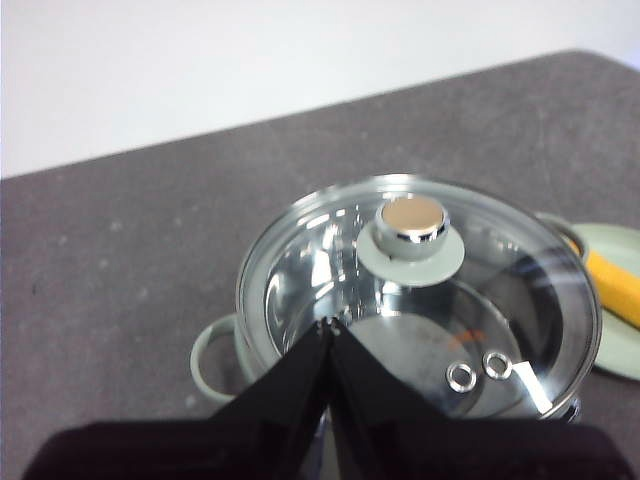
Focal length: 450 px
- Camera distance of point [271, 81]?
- In this image, the depth of point [271, 81] is roughly 30.4 inches.
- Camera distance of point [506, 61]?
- In this image, the depth of point [506, 61] is roughly 37.0 inches.
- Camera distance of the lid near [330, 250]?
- In this image, the depth of the lid near [330, 250] is roughly 15.3 inches.
